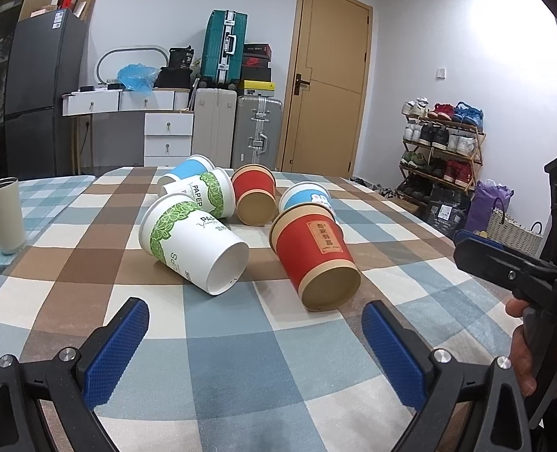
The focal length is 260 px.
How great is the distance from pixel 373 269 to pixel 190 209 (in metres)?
0.260

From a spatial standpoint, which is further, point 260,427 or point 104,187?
point 104,187

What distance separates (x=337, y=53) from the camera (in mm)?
2531

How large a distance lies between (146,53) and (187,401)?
2615mm

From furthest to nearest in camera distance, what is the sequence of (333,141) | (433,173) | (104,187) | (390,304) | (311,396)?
(333,141)
(433,173)
(104,187)
(390,304)
(311,396)

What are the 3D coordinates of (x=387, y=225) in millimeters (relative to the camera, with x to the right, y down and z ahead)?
(239, -2, 527)

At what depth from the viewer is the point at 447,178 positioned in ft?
5.926

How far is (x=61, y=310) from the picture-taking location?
0.554 feet

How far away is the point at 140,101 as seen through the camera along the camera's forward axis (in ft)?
5.668

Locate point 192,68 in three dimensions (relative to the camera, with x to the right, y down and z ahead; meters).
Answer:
(-0.744, -1.437, 1.913)

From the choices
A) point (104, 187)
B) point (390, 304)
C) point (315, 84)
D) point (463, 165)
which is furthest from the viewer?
point (315, 84)

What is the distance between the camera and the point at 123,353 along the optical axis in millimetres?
74

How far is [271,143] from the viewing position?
2.096 metres

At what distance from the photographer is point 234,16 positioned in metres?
1.690

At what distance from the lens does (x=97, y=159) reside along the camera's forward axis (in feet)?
6.458

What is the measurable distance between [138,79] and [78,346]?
221.0cm

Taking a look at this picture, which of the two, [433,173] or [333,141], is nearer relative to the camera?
[433,173]

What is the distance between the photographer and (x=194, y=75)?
1.919 metres

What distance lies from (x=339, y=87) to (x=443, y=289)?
3.028 meters

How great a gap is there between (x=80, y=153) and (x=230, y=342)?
8.648 ft

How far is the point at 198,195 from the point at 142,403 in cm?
28.4

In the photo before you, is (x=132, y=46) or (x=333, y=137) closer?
(x=132, y=46)

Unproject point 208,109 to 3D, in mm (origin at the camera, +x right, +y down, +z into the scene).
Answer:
(-550, -947, 1873)
